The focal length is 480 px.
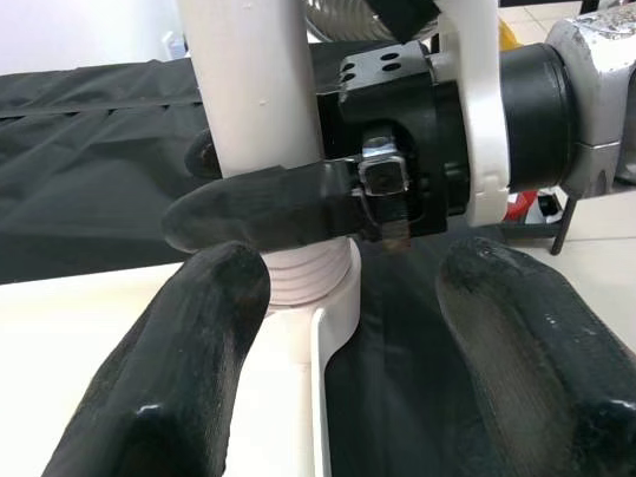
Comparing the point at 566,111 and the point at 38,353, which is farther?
the point at 38,353

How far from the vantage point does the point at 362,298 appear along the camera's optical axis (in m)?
0.221

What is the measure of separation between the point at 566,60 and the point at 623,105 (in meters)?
0.021

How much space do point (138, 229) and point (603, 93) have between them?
0.742 ft

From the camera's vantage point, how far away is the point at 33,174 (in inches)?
12.78

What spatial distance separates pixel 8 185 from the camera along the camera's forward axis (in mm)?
316

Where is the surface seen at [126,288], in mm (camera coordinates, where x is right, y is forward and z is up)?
(-86, 214, -23)

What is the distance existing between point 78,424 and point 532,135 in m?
0.142

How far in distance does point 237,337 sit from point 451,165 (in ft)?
0.311

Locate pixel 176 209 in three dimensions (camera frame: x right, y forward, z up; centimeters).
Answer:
(-4.8, 16.1, 1.0)

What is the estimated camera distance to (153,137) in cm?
34.3

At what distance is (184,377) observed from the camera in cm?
6.1

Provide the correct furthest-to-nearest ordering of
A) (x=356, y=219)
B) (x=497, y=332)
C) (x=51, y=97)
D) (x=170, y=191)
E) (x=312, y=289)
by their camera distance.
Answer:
1. (x=51, y=97)
2. (x=170, y=191)
3. (x=312, y=289)
4. (x=356, y=219)
5. (x=497, y=332)

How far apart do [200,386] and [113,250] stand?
0.217 meters

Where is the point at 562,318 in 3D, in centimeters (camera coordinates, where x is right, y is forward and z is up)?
(3.3, 6.6, -1.1)

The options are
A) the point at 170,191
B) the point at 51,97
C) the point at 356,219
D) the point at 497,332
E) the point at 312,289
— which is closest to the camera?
the point at 497,332

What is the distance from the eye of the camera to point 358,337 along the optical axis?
8.05 inches

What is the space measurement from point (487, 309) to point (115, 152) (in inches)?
12.30

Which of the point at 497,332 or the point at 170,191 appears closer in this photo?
the point at 497,332

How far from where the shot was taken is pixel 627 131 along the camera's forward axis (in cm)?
14.6

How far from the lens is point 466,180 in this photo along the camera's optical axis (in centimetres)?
14.9

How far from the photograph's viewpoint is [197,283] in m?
0.077

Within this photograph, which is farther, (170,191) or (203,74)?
(170,191)
